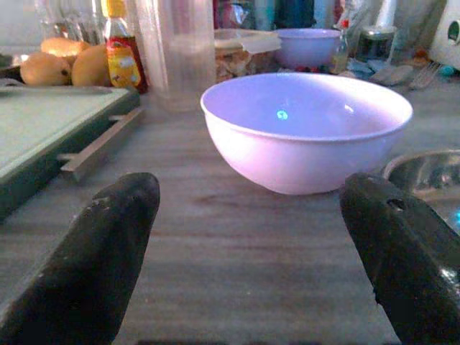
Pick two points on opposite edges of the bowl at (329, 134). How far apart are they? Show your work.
True size: about 11.0 cm
Edges: (209, 134), (401, 134)
Apparent size = 401 - 209 = 192 px
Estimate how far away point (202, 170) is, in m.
0.238
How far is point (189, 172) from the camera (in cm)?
23.6
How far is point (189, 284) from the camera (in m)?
0.147
